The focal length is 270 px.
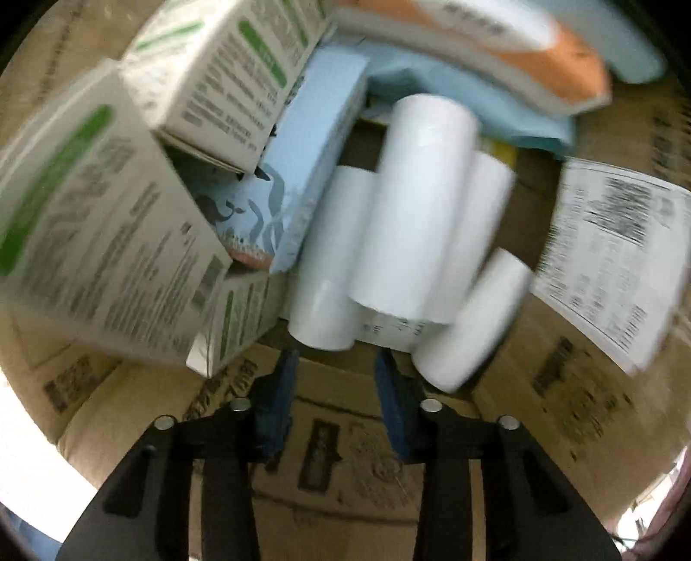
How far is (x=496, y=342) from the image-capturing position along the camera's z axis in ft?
0.473

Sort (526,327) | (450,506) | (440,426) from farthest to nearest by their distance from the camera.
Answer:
(526,327) > (440,426) > (450,506)

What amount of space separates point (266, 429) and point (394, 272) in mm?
80

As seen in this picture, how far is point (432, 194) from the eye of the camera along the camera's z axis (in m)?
0.103

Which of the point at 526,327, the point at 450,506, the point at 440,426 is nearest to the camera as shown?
the point at 450,506

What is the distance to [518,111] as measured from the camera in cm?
9.3

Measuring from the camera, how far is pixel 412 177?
10.3 cm

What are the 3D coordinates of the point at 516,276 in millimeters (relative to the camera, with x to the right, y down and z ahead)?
(98, -8, 126)

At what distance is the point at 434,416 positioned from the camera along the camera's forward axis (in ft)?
0.237

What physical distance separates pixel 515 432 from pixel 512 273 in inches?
3.72

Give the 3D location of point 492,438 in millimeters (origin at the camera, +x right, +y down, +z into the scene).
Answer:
(47, 46, 63)

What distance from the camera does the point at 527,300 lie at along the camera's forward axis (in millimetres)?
132

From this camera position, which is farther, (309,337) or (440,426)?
(309,337)

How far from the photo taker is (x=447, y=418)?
7.1 centimetres

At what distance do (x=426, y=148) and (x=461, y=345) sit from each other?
0.110 metres

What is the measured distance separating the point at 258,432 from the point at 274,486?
0.044 meters

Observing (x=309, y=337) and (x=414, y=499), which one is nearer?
(x=414, y=499)

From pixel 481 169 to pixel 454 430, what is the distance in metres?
0.116

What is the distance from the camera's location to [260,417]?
74 mm

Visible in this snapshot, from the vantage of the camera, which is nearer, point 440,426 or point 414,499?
point 440,426

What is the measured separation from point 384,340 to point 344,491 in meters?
0.104

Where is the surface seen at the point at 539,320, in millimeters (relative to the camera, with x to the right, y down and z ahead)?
(114, 17, 122)

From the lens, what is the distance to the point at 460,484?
45 mm
